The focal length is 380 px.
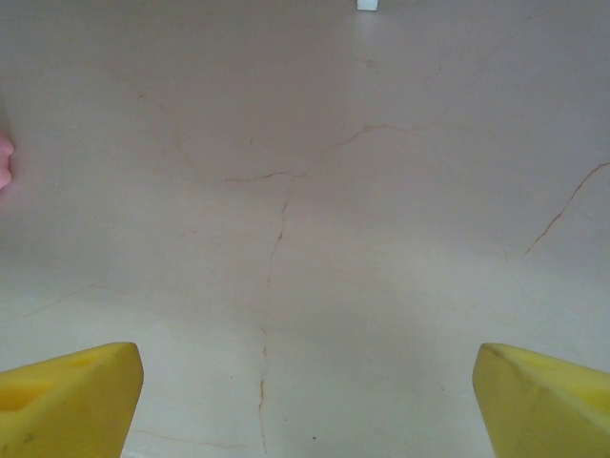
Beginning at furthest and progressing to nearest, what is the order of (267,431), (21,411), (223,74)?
(223,74), (267,431), (21,411)

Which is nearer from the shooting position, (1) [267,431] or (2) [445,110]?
(1) [267,431]

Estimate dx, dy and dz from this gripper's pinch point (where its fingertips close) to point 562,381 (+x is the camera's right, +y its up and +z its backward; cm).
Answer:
(4.8, 0.5, 2.3)

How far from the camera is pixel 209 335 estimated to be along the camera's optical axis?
185 mm

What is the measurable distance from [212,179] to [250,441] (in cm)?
13.2

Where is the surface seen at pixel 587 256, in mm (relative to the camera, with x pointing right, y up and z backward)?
(138, -13, -180)

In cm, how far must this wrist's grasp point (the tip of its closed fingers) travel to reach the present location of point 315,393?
9.2

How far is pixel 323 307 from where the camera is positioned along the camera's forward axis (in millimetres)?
184

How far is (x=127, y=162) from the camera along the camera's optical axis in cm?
21.3

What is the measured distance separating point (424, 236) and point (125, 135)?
0.177 metres

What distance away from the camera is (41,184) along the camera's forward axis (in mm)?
213

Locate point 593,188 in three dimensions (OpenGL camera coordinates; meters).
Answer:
(0.147, 0.021, -0.188)

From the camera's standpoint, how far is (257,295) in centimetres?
18.8

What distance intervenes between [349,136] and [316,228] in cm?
5.5

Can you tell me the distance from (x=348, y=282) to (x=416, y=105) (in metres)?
0.105

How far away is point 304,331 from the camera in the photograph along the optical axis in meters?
0.182

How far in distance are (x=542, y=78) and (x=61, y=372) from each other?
0.249m

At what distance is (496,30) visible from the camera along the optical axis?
21.4 centimetres

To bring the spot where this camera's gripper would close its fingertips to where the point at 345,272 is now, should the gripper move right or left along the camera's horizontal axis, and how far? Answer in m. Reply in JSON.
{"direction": "right", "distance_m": 0.020}

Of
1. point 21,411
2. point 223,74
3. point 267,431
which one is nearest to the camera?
point 21,411

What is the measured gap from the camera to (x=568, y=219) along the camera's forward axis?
0.607 ft

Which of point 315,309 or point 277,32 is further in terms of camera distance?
point 277,32

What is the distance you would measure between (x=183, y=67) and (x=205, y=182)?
78mm

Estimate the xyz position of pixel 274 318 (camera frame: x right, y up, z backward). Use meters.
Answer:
(-0.014, -0.044, -0.185)

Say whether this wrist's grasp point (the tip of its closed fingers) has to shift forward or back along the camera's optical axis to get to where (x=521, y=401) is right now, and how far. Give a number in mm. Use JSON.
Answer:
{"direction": "back", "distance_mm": 19}

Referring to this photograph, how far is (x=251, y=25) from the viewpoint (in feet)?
0.751
